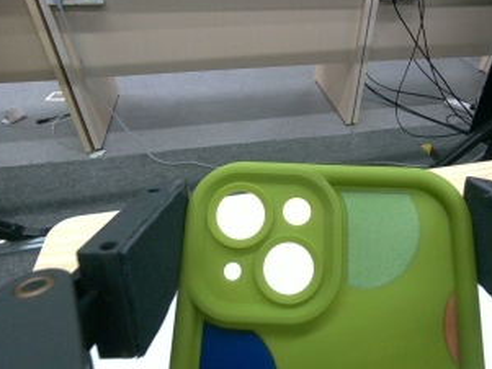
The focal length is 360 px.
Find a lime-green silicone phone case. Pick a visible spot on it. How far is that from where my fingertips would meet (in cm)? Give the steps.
Where the fingertips would meet: at (325, 196), depth ~ 11.4 cm
Lime-green silicone phone case: at (376, 309), depth ~ 8.8 cm
Forward = object depth - fingertip depth = 8.8 - 11.4 = -2.6 cm
Right of the fingertips ~ 1.1 cm
Down from the fingertips ~ 2.6 cm
Distance = sqrt(forward**2 + right**2 + down**2) = sqrt((-2.6)**2 + 1.1**2 + 2.6**2) = 3.8 cm
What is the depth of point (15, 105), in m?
1.808
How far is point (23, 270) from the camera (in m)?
1.076
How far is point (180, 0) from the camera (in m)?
1.279
